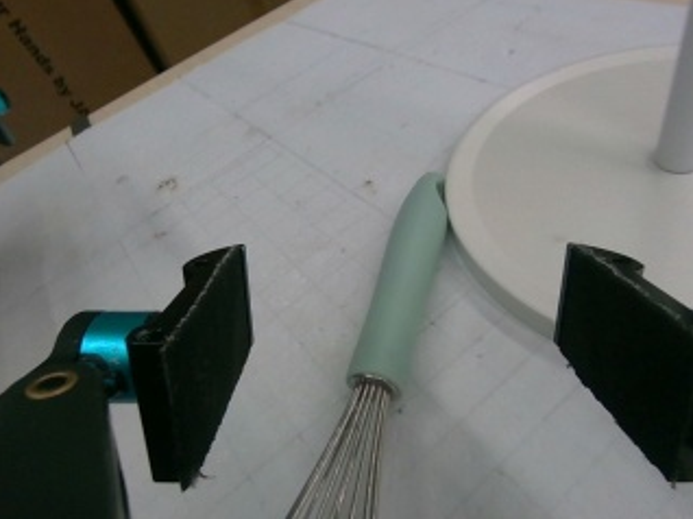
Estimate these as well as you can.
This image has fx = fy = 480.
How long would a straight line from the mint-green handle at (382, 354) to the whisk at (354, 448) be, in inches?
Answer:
A straight line from the mint-green handle at (382, 354) to the whisk at (354, 448) would be 1.3 inches long.
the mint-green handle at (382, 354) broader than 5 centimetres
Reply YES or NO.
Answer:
NO
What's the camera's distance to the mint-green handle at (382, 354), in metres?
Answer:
The depth of the mint-green handle at (382, 354) is 0.167 metres.
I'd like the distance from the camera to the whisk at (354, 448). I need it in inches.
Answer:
Relative to the camera, the whisk at (354, 448) sits at a depth of 6.5 inches.
